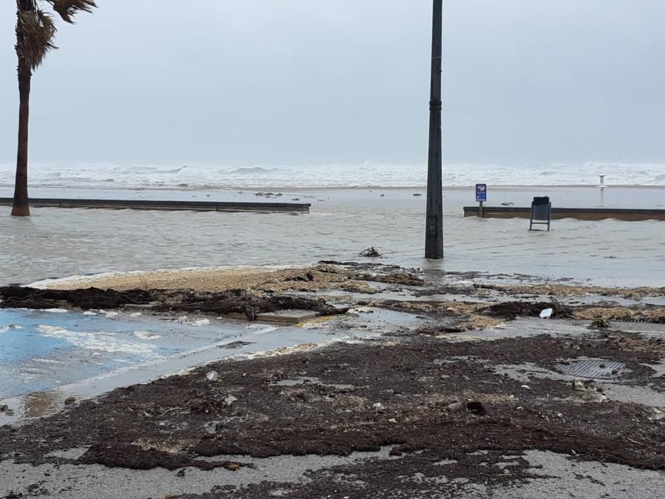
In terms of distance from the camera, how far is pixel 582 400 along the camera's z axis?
18.2ft

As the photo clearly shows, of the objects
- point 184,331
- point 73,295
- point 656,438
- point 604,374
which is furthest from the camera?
point 73,295

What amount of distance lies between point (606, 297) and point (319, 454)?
23.6ft

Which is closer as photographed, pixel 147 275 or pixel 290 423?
pixel 290 423

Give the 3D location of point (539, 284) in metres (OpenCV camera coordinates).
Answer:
(2.96, 0.50, 12.07)

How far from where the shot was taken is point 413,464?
434cm

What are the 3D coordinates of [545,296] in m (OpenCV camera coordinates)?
(2.74, 0.60, 10.90)

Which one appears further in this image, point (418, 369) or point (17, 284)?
point (17, 284)

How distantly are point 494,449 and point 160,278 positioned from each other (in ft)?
28.2

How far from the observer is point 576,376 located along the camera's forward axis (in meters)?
6.26

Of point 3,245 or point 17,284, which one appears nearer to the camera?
point 17,284

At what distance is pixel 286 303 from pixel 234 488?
5658 millimetres

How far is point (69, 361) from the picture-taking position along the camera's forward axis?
7000 millimetres

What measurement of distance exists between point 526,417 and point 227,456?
1848 mm

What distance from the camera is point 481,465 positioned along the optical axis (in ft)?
14.2

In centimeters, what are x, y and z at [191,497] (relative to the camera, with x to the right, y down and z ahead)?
(-66, 116, 397)

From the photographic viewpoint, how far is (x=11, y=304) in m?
9.80

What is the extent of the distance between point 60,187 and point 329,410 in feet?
242

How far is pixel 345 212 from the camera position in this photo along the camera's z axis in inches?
1312

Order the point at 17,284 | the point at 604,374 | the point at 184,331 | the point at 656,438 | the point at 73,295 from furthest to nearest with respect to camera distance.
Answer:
the point at 17,284 > the point at 73,295 > the point at 184,331 > the point at 604,374 > the point at 656,438

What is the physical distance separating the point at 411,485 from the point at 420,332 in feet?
13.5

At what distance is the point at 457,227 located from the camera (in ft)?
83.9

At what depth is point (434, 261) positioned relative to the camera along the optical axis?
15.5 m
